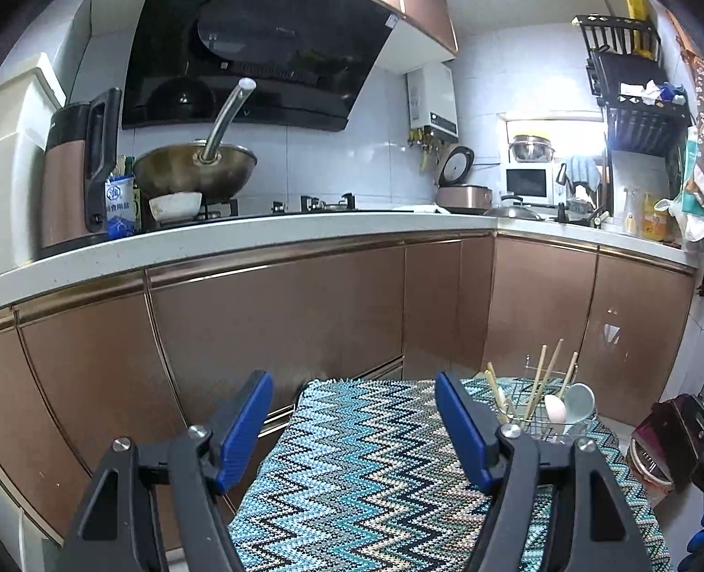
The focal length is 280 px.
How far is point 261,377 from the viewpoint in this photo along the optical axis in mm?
110

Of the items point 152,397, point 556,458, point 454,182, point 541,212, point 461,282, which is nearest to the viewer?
point 556,458

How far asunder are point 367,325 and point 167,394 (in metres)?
0.45

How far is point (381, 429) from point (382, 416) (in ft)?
0.12

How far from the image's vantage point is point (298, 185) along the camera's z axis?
1.08 meters

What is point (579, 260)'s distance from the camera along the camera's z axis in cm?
78.9

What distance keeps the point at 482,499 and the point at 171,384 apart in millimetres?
496

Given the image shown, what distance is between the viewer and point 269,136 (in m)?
0.95

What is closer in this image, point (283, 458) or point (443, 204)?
point (283, 458)

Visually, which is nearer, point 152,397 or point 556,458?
point 556,458

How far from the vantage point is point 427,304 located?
798mm

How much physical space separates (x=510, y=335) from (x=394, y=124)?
1.20 meters

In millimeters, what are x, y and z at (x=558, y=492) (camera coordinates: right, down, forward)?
(67, 66, 54)

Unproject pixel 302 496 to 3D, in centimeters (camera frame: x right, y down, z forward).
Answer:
(-6.7, 27.8, 29.7)

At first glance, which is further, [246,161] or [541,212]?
[541,212]

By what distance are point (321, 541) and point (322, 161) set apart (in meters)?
1.22

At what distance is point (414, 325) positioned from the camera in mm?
772

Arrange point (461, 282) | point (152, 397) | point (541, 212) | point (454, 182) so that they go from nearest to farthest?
1. point (152, 397)
2. point (461, 282)
3. point (541, 212)
4. point (454, 182)

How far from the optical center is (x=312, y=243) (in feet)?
1.69

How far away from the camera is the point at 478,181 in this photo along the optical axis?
5.132 ft

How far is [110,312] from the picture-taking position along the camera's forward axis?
29.9 centimetres

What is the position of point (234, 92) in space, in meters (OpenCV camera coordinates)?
(-0.173, -0.287, 0.320)

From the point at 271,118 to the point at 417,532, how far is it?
3.868 feet
